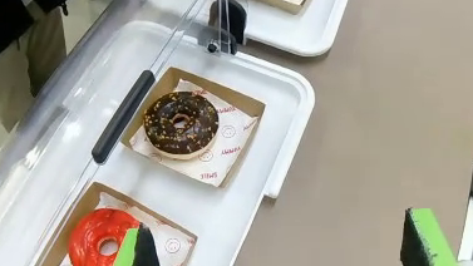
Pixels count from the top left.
**Question:** Which way in the image would the red donut near (104, 225) need to slide to cover the chocolate donut near (182, 122), left or right?
1. right
2. left
**Answer:** 1.

**Question:** If this image were a map with north pointing down, which of the red donut near (104, 225) or the chocolate donut near (182, 122) would lie further north?
1. the chocolate donut
2. the red donut
**Answer:** 2.

